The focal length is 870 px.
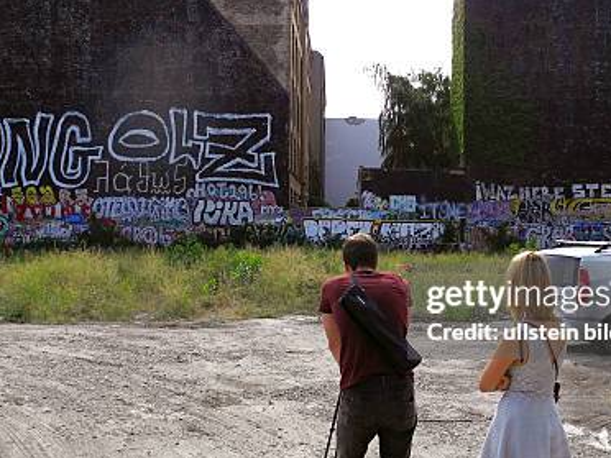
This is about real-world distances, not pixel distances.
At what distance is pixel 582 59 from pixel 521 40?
2310 mm

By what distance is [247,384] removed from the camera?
30.3ft

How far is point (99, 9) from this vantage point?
30.4m

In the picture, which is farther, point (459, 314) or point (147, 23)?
point (147, 23)

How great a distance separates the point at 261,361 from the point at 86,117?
21.3m

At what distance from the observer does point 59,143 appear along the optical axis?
30.0 meters

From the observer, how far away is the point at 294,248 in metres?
23.8

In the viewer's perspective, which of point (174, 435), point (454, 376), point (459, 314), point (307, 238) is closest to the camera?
point (174, 435)

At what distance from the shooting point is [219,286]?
1709cm

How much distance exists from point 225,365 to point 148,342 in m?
2.00

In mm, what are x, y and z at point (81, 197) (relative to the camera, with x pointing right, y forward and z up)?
(-7605, 29740, 1063)

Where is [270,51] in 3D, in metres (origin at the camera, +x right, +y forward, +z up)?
(-1.22, 30.06, 6.14)

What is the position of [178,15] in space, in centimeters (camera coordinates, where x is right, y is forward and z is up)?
(-443, 3023, 743)

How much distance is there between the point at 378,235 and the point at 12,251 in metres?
11.7

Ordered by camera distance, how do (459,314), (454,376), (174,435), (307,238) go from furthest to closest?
1. (307,238)
2. (459,314)
3. (454,376)
4. (174,435)

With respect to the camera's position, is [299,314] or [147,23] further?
[147,23]

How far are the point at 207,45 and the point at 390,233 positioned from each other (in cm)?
908

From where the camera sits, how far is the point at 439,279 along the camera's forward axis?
55.0 feet

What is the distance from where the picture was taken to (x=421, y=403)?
8.46 meters

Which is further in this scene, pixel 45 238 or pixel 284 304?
pixel 45 238

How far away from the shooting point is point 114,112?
1184 inches

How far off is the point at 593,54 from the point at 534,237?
7336 millimetres

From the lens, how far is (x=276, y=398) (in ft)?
28.2
